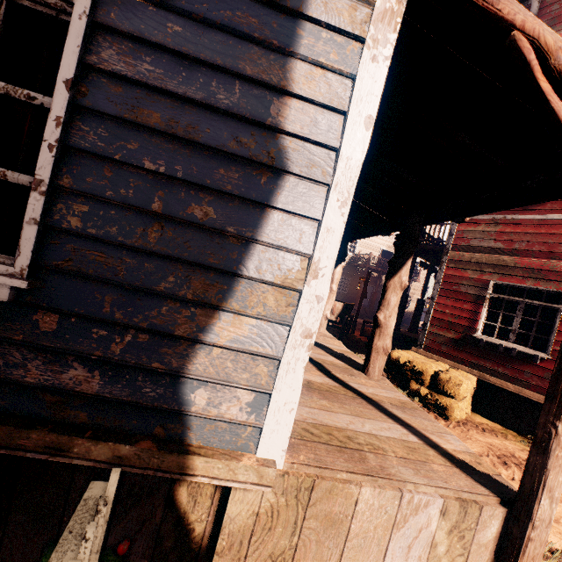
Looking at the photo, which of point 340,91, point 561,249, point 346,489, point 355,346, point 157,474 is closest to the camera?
point 157,474

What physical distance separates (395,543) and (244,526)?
102 centimetres

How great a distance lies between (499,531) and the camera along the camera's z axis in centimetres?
196

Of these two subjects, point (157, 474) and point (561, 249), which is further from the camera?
point (561, 249)

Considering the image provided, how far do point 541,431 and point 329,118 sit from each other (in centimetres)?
247

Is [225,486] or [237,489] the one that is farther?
[225,486]

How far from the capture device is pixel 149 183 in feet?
5.03

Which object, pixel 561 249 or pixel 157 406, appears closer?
pixel 157 406

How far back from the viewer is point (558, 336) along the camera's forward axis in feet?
20.0

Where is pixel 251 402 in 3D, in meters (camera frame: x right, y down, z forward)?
(-0.18, 0.73, 1.68)

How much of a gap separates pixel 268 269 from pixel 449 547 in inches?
89.0

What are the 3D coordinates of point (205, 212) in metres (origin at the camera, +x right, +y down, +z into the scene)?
(-0.43, -0.39, 1.57)

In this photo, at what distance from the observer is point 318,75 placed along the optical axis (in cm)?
162

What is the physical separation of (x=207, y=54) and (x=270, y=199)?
0.83m

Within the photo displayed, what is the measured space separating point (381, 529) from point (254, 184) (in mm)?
2328

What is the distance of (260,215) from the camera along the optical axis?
1622 mm

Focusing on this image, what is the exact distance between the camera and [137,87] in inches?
59.0

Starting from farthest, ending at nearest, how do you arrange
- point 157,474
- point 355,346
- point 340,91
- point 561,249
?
1. point 355,346
2. point 561,249
3. point 340,91
4. point 157,474

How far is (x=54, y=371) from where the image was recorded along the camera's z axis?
1.53 m

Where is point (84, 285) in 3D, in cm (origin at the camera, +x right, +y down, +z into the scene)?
(-106, 3, 152)

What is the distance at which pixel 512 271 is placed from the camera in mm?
6906

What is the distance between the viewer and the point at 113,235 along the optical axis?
152 cm

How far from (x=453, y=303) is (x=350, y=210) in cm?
444
